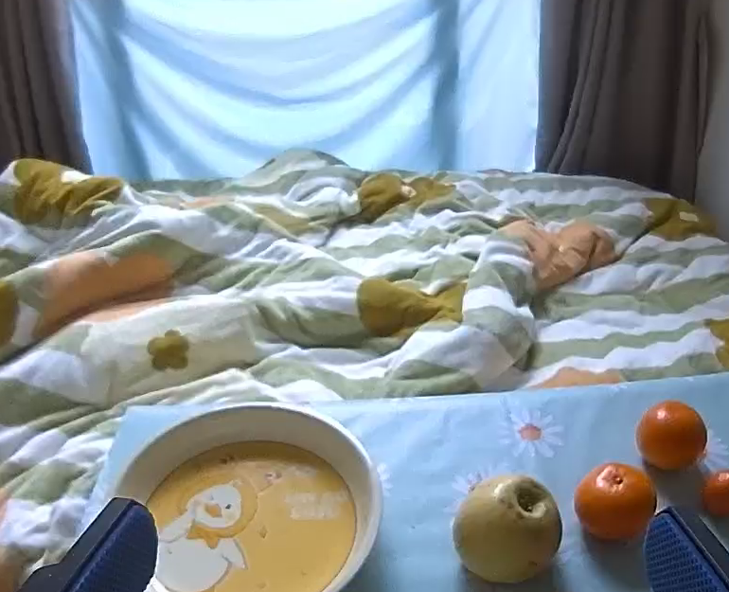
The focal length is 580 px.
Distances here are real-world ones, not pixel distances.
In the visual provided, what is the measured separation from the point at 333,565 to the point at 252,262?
749mm

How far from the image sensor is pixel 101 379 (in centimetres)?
80.2

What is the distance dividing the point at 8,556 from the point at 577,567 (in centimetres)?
63.4

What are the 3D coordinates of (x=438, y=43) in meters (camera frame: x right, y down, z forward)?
(0.195, -0.702, 1.501)

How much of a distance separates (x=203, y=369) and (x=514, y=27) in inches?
49.45

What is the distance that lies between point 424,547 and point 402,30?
1.429 metres

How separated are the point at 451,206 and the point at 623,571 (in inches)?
37.78

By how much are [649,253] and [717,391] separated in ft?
2.060

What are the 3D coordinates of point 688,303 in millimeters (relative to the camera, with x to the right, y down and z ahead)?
(552, 5, 890)

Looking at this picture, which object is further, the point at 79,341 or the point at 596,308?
the point at 596,308

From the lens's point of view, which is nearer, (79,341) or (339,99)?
(79,341)

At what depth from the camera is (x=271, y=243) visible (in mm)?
1075

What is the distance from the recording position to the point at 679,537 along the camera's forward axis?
0.091 meters

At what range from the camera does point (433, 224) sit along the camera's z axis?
3.874 ft

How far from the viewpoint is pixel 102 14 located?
1.392 m

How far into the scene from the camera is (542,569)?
0.348 meters

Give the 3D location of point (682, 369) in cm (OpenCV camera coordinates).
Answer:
(42.5, 9.4, 69.7)

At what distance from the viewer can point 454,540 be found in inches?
13.70

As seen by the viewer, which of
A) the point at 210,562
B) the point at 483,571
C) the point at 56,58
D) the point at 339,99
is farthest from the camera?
the point at 339,99

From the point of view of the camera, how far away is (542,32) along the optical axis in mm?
1359

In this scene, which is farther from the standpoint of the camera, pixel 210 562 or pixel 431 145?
pixel 431 145

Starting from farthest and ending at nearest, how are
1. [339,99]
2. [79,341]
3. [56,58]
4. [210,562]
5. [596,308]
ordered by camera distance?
[339,99] > [56,58] > [596,308] > [79,341] > [210,562]

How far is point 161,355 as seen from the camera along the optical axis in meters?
0.831
